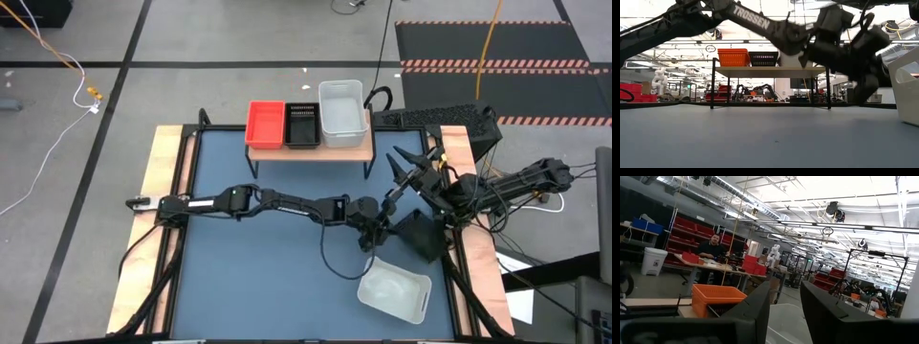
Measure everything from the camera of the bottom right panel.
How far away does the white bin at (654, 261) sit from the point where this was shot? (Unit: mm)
3103 millimetres

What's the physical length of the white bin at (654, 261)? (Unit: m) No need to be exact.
0.57 metres

